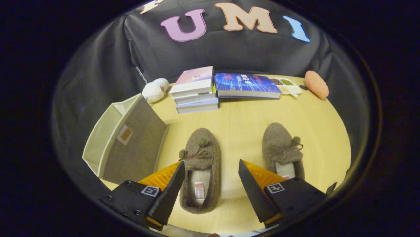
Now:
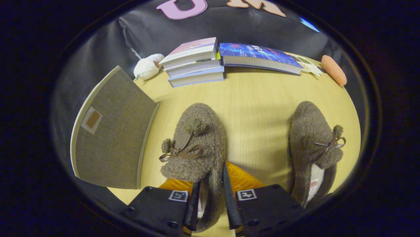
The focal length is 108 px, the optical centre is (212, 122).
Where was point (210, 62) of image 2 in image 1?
[208, 95]
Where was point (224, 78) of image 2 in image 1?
[218, 107]
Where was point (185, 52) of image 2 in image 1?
[189, 84]
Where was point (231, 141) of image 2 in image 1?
[222, 152]
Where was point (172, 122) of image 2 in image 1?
[181, 140]
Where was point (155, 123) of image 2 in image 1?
[167, 140]
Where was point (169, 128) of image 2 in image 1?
[178, 145]
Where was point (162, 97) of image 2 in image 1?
[171, 121]
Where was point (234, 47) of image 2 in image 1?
[226, 79]
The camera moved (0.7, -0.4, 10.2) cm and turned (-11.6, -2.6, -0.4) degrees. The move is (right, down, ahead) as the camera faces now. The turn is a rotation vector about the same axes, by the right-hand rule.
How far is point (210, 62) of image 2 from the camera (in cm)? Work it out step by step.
Match in image 1: (208, 95)
Lens distortion: too large to triangulate
Depth ≈ 23.6 cm
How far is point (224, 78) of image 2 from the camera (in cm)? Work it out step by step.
Match in image 1: (218, 107)
Lens distortion: too large to triangulate
Depth ≈ 26.7 cm
